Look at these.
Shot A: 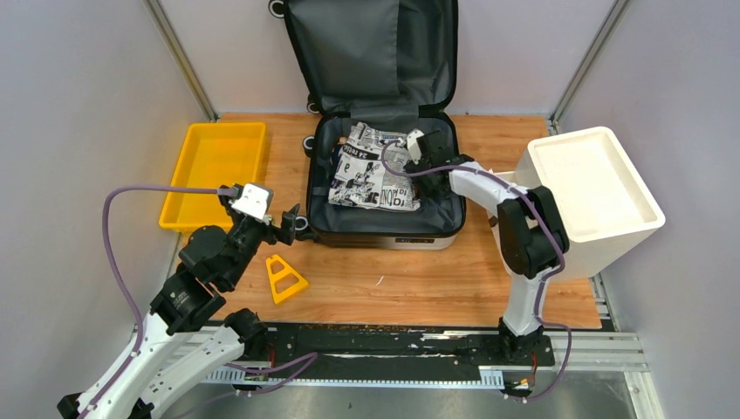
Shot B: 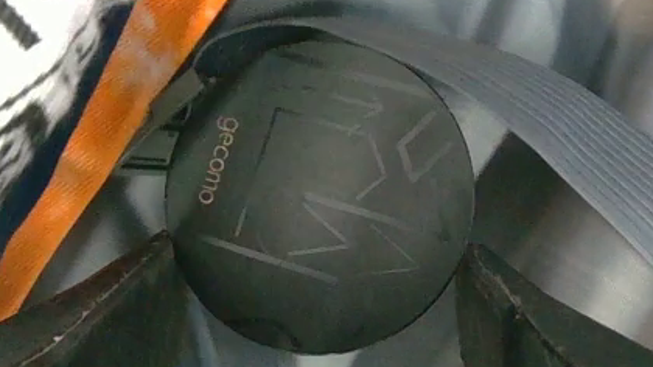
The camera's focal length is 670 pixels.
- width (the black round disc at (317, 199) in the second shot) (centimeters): 6.2
